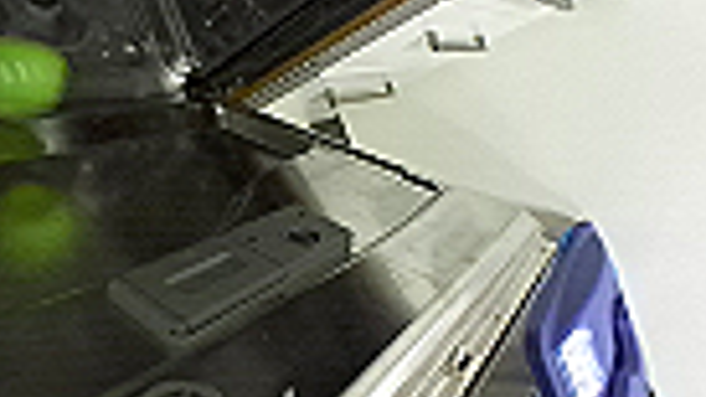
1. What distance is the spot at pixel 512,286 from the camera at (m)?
about 0.436m
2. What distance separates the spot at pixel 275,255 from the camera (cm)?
about 36.1cm
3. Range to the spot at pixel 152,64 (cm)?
about 80.5cm
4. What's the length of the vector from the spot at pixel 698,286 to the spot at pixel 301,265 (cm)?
about 87.8cm
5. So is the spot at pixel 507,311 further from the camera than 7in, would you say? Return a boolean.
true
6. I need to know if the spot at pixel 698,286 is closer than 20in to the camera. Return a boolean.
false
